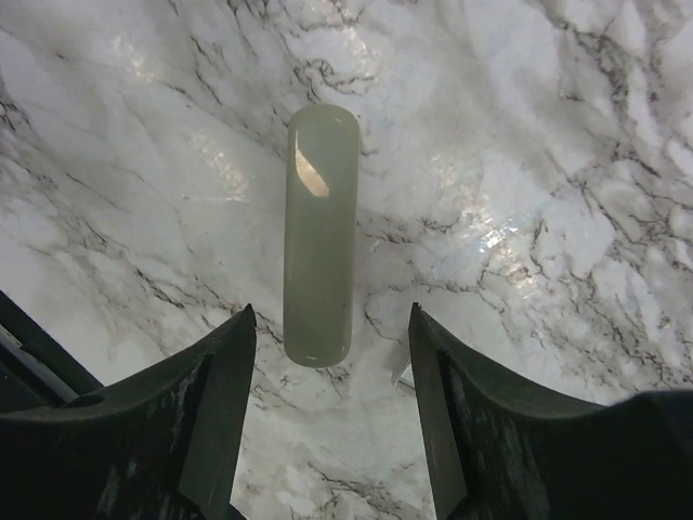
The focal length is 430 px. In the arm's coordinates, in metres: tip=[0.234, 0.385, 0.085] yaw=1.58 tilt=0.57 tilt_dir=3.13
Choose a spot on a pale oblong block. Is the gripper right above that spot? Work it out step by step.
Pale oblong block: at (319, 233)
Spot straight below the gripper: (332, 303)
Gap right in the picture ≈ -0.005 m
Gap up in the picture ≈ 0.027 m
Picture right, in the arm's axes = (cos(yaw), sin(yaw)) = (cos(1.58), sin(1.58)) = (-0.009, 1.000)
Picture up, in the arm's axes = (-sin(yaw), cos(yaw)) = (-1.000, -0.009)
Move = gap right × picture right + gap up × picture up = -0.005 × (-0.009, 1.000) + 0.027 × (-1.000, -0.009) = (-0.027, -0.005) m
New position = tip + move = (0.234, 0.385) + (-0.027, -0.005) = (0.207, 0.380) m
Distance to move = √((-0.027)² + (-0.005)²) = 0.027 m
Lined up (within 0.02 m)? 0.027 ≥ 0.02, so no
